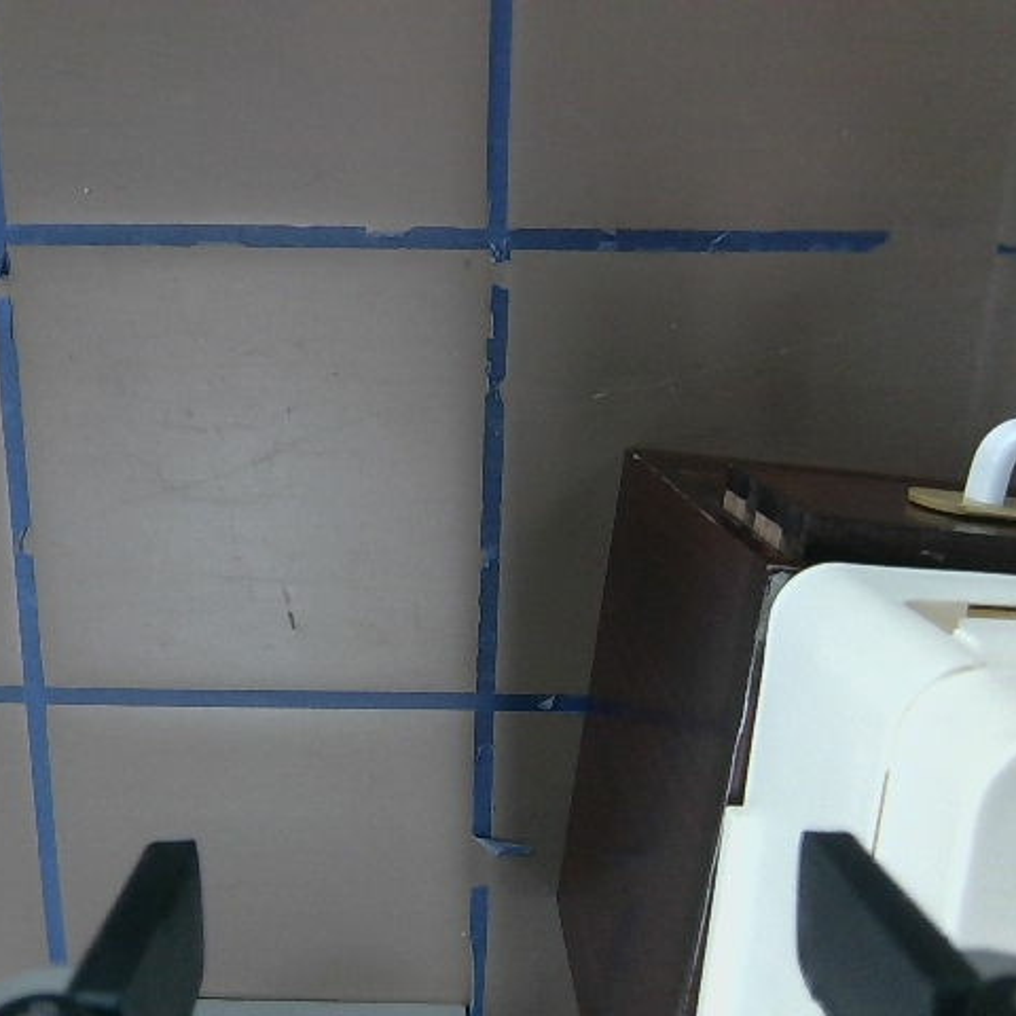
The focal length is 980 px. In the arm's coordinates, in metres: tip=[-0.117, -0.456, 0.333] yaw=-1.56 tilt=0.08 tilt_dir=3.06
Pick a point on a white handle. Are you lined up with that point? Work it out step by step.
White handle: at (1014, 434)
Spot straight below the gripper: (450, 495)
Error right in the picture ≈ 0.193 m
Error up in the picture ≈ 0.043 m
Picture right, in the arm's axes = (cos(yaw), sin(yaw)) = (cos(-1.56), sin(-1.56)) = (0.011, -1.000)
Picture up, in the arm's axes = (-sin(yaw), cos(yaw)) = (1.000, 0.011)
Move = error right * picture right + error up * picture up = 0.193 * (0.011, -1.000) + 0.043 * (1.000, 0.011) = (0.045, -0.193) m
Goal = tip + move = (-0.117, -0.456) + (0.045, -0.193) = (-0.072, -0.649) m
Length of the move = sqrt(0.045^2 + (-0.193)^2) = 0.198 m
Lined up (within 0.02 m)? 0.198 >= 0.02, so no
